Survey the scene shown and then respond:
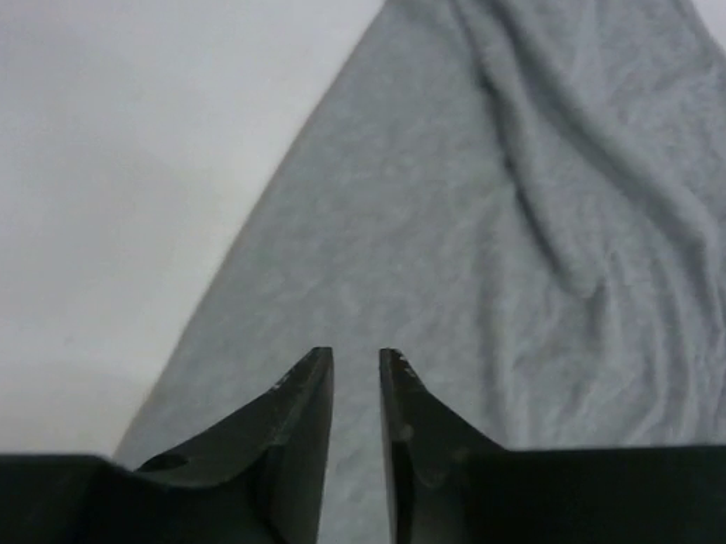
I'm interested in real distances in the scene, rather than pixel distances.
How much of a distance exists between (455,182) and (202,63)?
14.7 centimetres

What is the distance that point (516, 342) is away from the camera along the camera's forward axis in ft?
1.031

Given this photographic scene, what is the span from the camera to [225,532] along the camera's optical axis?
0.223 feet

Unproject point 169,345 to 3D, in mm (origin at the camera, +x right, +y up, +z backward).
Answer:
(-86, -33, -244)

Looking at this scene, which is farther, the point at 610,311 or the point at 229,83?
the point at 610,311

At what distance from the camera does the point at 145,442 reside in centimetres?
23.4

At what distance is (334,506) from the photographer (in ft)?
0.857

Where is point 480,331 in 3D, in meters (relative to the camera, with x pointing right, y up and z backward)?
(0.067, -0.033, -0.307)

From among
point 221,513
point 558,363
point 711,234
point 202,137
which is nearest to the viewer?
point 221,513

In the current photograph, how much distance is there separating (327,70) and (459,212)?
0.345 feet

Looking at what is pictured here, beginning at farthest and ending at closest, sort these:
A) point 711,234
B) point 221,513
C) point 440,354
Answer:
point 711,234, point 440,354, point 221,513

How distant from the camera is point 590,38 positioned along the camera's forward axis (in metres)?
0.375

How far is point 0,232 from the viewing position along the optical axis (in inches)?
8.90

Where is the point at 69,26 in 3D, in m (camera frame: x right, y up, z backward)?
(-0.131, 0.109, -0.249)

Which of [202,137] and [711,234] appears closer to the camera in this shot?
[202,137]

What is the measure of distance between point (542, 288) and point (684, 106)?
0.199m

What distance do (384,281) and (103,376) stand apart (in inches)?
5.52

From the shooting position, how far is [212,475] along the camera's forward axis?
6.9 centimetres

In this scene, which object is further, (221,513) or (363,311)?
(363,311)

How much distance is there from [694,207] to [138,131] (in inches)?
14.50

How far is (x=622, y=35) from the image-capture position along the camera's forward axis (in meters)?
0.387

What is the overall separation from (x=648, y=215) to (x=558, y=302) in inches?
4.08

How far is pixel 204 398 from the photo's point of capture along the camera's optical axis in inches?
9.68
